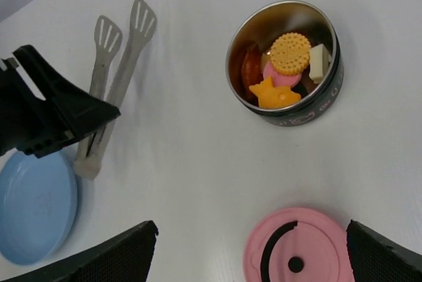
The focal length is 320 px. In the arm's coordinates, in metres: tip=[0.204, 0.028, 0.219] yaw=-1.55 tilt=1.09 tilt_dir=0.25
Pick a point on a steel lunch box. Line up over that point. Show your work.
Steel lunch box: at (312, 113)
Where the gripper would land: (326, 231)
Offset right in the image ~ -0.008 m
Offset up in the image ~ 0.123 m
Image right, in the arm's axes = (cos(yaw), sin(yaw)) = (cos(-1.55), sin(-1.55)) = (0.021, -1.000)
Image up, in the arm's axes = (-sin(yaw), cos(yaw)) = (1.000, 0.021)
Move = offset right * image right + offset up * image up = -0.008 * (0.021, -1.000) + 0.123 * (1.000, 0.021) = (0.123, 0.011) m
Goal = tip + move = (0.204, 0.028) + (0.123, 0.011) = (0.327, 0.039) m
Distance to move = sqrt(0.123**2 + 0.011**2) = 0.123 m
Already lined up (within 0.02 m)? 0.123 >= 0.02, so no
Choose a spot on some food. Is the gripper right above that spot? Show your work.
Food: at (281, 63)
Where the gripper would land: (326, 231)
Offset right in the image ~ -0.038 m
Offset up in the image ~ 0.179 m
Image right, in the arm's axes = (cos(yaw), sin(yaw)) = (cos(-1.55), sin(-1.55)) = (0.021, -1.000)
Image up, in the arm's axes = (-sin(yaw), cos(yaw)) = (1.000, 0.021)
Move = offset right * image right + offset up * image up = -0.038 * (0.021, -1.000) + 0.179 * (1.000, 0.021) = (0.178, 0.042) m
Goal = tip + move = (0.204, 0.028) + (0.178, 0.042) = (0.382, 0.070) m
Distance to move = sqrt(0.178**2 + 0.042**2) = 0.183 m
Lined up (within 0.02 m)? 0.183 >= 0.02, so no
